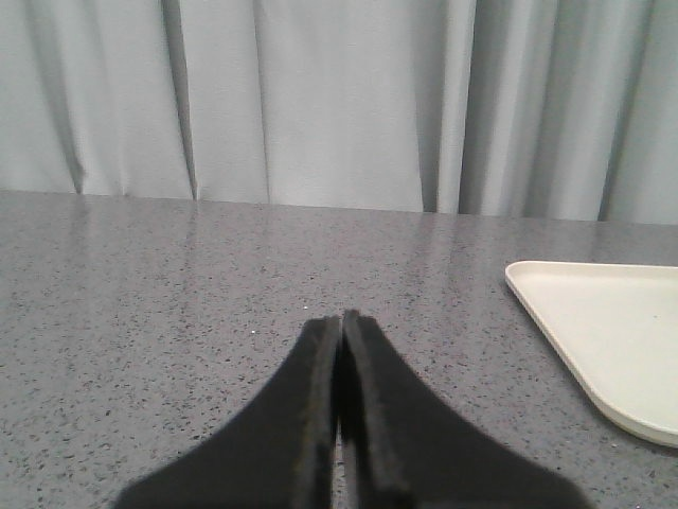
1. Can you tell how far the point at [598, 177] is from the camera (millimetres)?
627 mm
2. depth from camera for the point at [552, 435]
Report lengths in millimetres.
253 mm
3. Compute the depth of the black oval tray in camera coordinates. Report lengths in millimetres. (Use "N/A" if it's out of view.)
N/A
